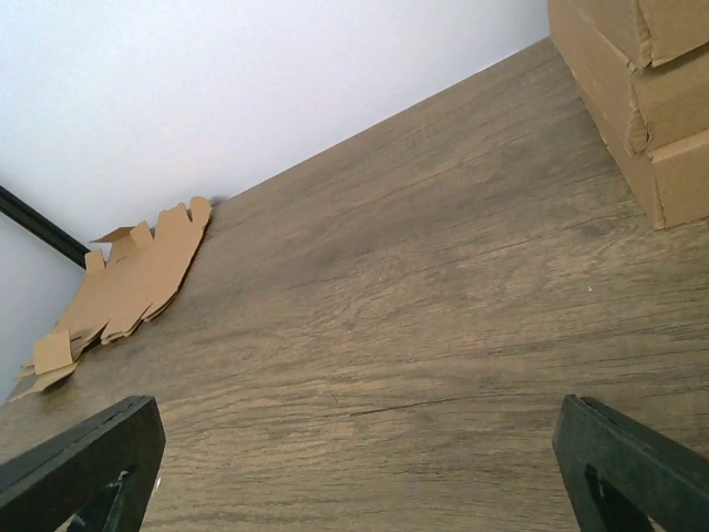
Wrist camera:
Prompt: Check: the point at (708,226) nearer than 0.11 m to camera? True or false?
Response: false

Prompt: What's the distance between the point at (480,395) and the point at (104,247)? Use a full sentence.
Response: The actual distance between the point at (480,395) and the point at (104,247) is close to 0.883 m.

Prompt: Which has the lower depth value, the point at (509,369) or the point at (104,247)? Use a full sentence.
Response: In the depth comparison of the point at (509,369) and the point at (104,247), the closer one is the point at (509,369).

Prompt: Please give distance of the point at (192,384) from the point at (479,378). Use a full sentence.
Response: The estimated distance from the point at (479,378) to the point at (192,384) is 0.287 m.

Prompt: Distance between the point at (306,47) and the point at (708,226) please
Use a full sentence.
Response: The 3D distance between the point at (306,47) and the point at (708,226) comes to 0.473 m.

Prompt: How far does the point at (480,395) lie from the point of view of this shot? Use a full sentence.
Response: Measured from the camera, the point at (480,395) is 0.245 m away.

